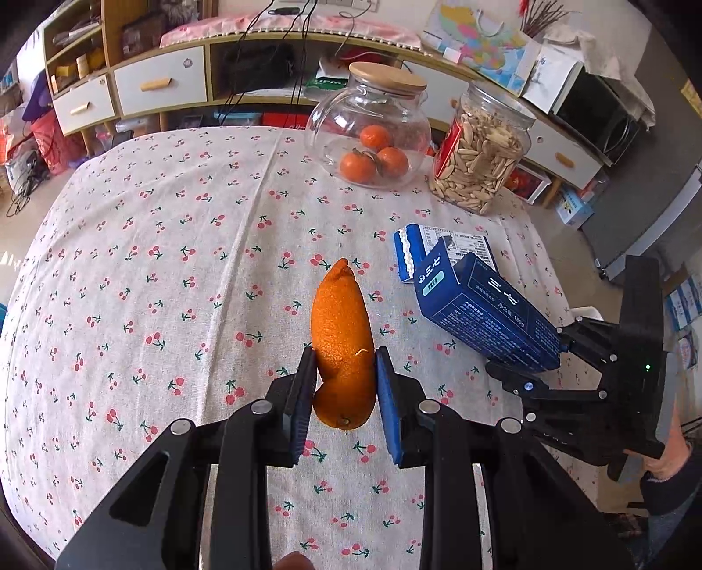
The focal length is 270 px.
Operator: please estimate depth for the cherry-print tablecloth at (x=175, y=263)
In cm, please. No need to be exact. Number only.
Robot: 20
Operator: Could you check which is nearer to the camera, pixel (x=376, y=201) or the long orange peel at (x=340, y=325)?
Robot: long orange peel at (x=340, y=325)
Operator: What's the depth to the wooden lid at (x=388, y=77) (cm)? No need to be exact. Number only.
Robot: 20
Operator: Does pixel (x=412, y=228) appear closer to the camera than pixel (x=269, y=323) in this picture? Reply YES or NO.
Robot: NO.
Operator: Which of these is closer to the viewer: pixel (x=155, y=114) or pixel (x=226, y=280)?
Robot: pixel (x=226, y=280)
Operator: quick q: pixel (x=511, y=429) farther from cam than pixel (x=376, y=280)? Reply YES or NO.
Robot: NO.
